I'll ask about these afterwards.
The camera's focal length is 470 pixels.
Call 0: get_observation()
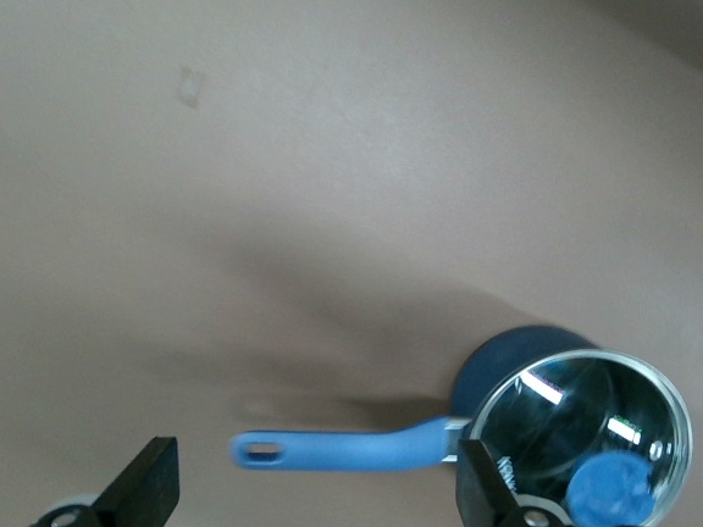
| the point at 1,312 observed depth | 42.0 centimeters |
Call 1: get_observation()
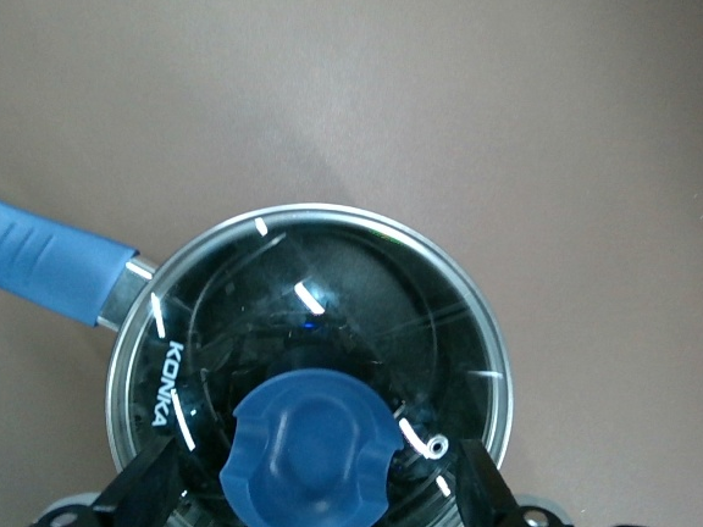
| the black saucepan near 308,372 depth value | 16.6 centimeters |
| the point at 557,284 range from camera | 29.1 centimeters |
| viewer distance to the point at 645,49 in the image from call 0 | 39.1 centimeters |
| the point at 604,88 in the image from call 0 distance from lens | 39.5 centimeters |
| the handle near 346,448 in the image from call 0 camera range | 34.2 centimeters |
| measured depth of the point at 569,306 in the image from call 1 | 29.3 centimeters |
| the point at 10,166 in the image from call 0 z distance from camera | 39.9 centimeters |
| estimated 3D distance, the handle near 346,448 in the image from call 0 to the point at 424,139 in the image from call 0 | 25.5 centimeters |
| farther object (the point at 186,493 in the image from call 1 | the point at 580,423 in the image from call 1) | the point at 580,423 in the image from call 1 |
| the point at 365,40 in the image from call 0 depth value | 38.8 centimeters |
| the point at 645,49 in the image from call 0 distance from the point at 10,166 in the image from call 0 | 54.2 centimeters |
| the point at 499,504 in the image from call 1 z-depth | 11.3 centimeters |
